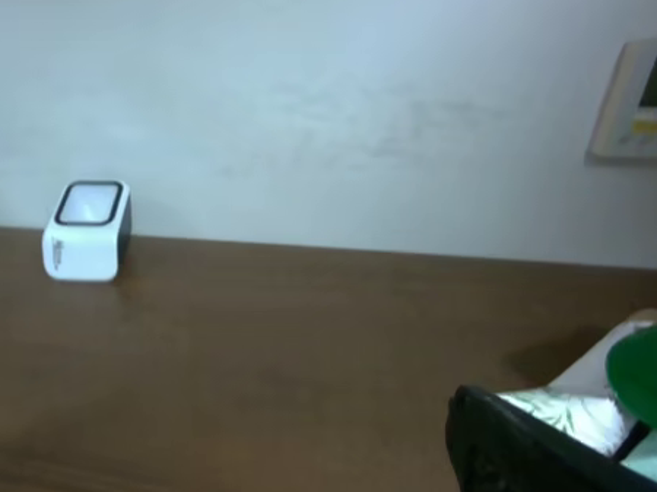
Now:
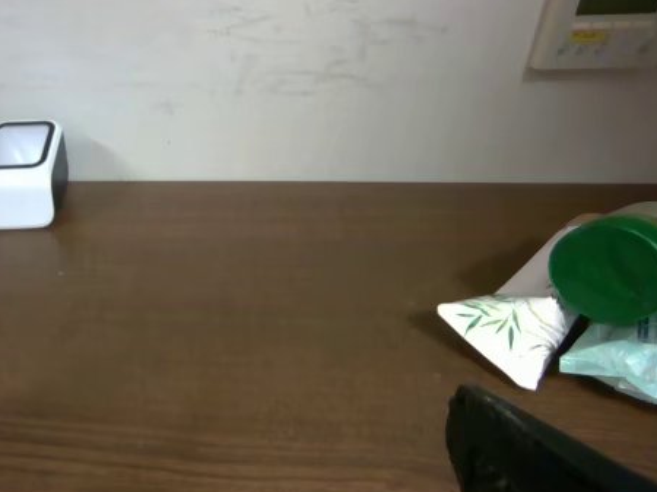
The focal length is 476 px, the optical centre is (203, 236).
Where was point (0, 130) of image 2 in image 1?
[74, 188]
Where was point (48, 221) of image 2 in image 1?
[112, 276]
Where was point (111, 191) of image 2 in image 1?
[170, 248]
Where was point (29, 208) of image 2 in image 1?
[96, 262]
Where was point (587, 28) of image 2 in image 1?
[651, 119]
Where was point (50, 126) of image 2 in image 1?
[119, 186]
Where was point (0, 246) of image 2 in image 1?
[67, 297]
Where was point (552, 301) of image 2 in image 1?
[609, 403]
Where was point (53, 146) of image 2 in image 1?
[120, 206]
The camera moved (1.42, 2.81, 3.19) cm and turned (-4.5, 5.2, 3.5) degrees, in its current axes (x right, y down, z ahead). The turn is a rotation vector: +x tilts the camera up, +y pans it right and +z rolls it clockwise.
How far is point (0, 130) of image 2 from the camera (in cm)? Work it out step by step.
Match in image 1: (74, 188)
Lens distortion: small
Corrected for the turn = (74, 188) rotated by (4.5, -5.2, -3.5) degrees = (21, 158)
Shift in y = 158 - 130 = 28 px
Pixels from centre = 158 - 236 = -78 px
Depth = (focal length * move down - pixels from centre * move ahead) / shift = (476 * 2.81 - (-78) * 3.19) / 28 = (1337.56 - (-248.82)) / 28 = 1586.38 / 28 = 56.7 cm
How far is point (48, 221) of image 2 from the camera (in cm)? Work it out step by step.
Match in image 1: (112, 276)
Lens distortion: small
Corrected for the turn = (112, 276) rotated by (4.5, -5.2, -3.5) degrees = (68, 246)
Shift in y = 246 - 221 = 25 px
Pixels from centre = 246 - 236 = 10 px
Depth = (focal length * move down - pixels from centre * move ahead) / shift = (476 * 2.81 - 10 * 3.19) / 25 = (1337.56 - 31.9) / 25 = 1305.66 / 25 = 52.2 cm
